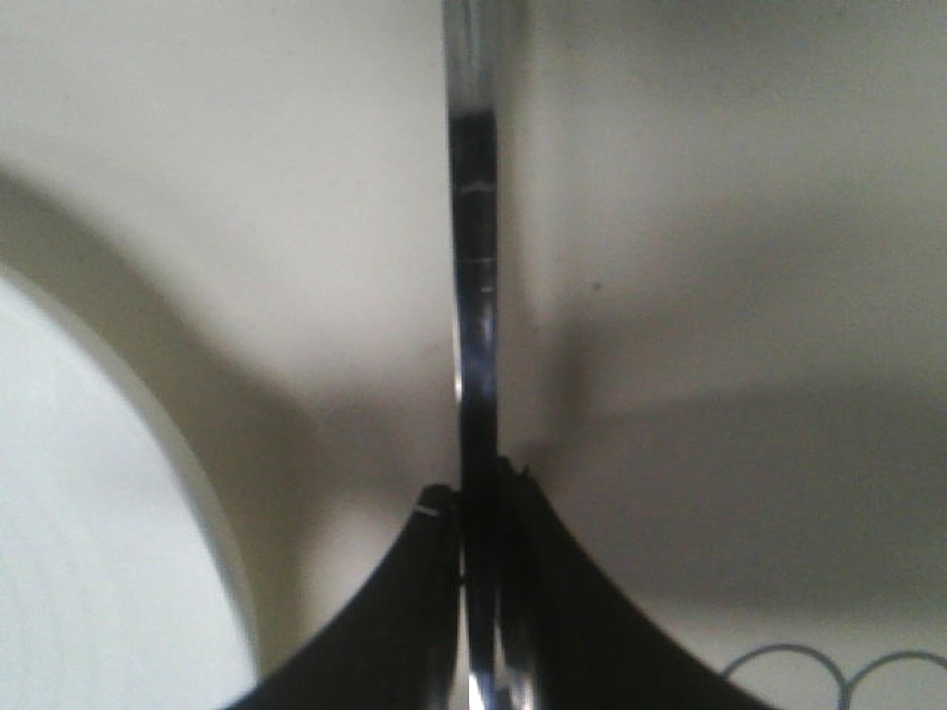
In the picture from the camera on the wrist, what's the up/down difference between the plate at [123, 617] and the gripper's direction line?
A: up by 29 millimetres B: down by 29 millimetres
B
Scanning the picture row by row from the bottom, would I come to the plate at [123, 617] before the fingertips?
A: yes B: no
A
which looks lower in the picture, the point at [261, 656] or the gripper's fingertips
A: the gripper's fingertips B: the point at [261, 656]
B
